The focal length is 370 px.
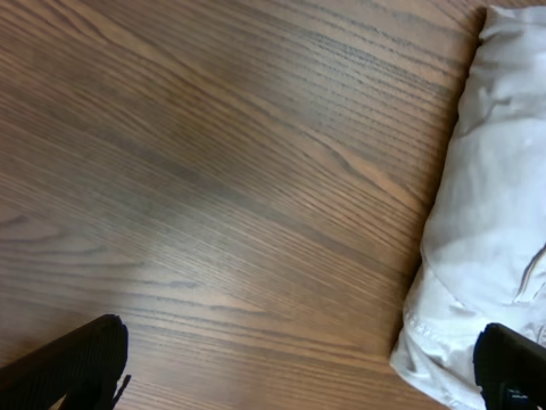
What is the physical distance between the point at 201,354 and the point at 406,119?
283 mm

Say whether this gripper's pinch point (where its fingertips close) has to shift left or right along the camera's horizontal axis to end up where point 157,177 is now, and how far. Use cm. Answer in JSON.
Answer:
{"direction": "left", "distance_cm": 9.6}

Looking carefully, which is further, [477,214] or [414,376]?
[414,376]

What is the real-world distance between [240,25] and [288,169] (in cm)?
11.0

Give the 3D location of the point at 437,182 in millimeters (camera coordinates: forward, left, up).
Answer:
(310, -143, 19)

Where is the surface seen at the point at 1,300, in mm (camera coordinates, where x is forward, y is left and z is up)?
(325, 225, -79)

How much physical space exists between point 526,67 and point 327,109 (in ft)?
0.466

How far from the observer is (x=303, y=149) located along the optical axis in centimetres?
29.4

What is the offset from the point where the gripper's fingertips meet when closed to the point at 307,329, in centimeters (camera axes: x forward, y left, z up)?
(26.0, -2.7, -8.6)

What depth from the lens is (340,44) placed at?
0.880 feet

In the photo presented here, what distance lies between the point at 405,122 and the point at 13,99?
0.946 feet

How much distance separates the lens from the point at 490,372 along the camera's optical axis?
0.275 feet

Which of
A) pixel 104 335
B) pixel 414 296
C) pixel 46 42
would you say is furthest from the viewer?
pixel 414 296

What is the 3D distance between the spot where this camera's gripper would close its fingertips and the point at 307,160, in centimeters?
21.5

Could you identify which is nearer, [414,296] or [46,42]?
[46,42]

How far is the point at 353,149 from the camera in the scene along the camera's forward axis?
0.971 ft

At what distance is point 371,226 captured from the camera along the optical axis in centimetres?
32.0

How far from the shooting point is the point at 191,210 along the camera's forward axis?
0.307 meters

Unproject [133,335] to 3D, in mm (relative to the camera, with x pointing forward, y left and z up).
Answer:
(346, 126, -118)

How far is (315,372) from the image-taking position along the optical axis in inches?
14.75

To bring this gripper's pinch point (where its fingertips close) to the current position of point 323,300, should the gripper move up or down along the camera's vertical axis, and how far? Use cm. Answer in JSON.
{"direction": "down", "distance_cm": 5.5}

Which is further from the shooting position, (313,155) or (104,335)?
(313,155)

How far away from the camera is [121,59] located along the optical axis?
0.266 metres

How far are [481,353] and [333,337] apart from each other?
0.287 meters

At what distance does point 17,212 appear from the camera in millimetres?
300

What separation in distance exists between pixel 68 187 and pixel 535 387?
31.1cm

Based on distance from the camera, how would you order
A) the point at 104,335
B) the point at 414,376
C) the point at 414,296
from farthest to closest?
the point at 414,376, the point at 414,296, the point at 104,335
